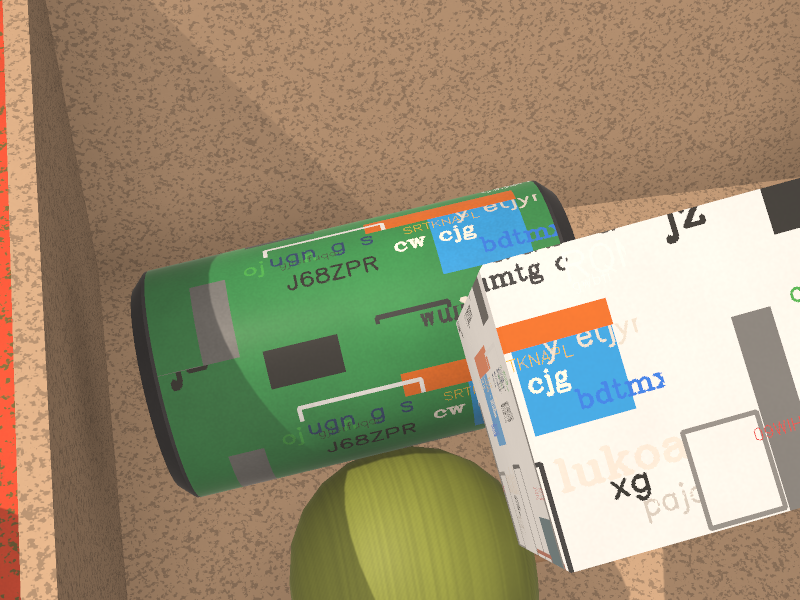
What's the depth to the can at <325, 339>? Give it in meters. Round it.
about 0.37 m
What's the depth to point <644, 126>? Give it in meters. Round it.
about 0.55 m
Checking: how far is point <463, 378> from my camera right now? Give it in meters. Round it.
about 0.38 m
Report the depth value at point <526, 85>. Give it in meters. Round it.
about 0.52 m
